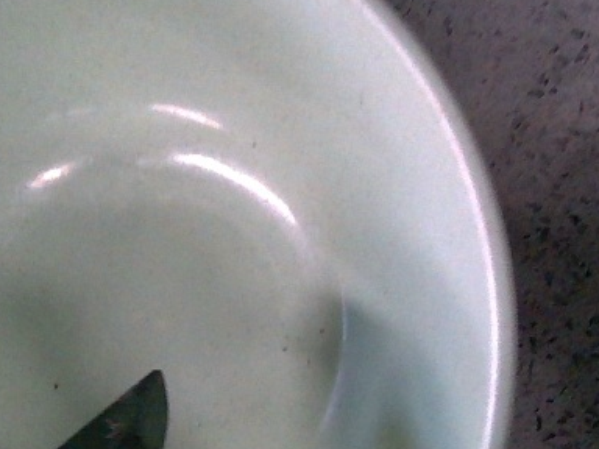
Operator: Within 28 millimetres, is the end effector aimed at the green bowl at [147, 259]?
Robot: No.
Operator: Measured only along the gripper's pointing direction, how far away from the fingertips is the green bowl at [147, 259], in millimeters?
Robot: 43 millimetres.
